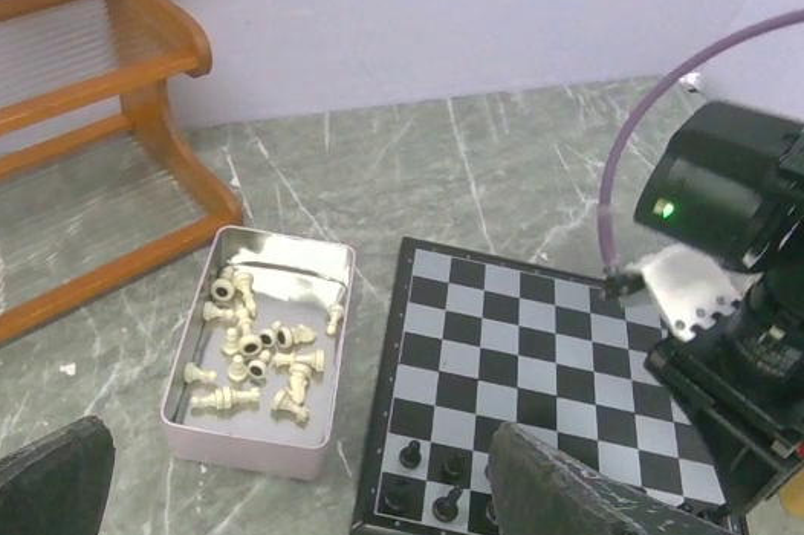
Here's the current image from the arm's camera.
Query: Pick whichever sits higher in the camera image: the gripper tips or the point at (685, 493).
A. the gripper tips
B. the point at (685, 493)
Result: A
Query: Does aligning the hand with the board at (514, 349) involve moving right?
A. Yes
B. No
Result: A
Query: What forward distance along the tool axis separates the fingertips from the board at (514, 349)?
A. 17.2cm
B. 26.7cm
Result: B
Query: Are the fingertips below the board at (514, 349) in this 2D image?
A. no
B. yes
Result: B
